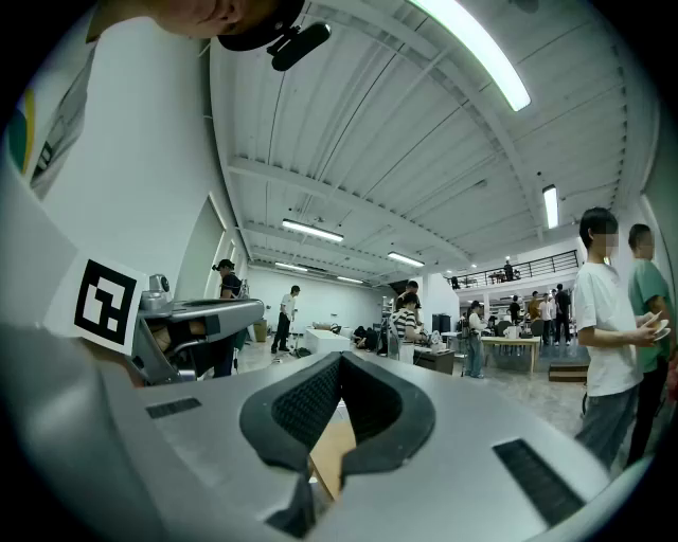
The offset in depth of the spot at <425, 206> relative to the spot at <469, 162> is three feet.
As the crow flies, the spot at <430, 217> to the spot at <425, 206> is one foot.
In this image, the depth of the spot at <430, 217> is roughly eight feet.
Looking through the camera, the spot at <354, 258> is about seventeen feet away.
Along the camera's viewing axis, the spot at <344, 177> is six feet out.
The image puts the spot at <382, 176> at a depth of six feet.
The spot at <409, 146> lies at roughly five feet from the camera.
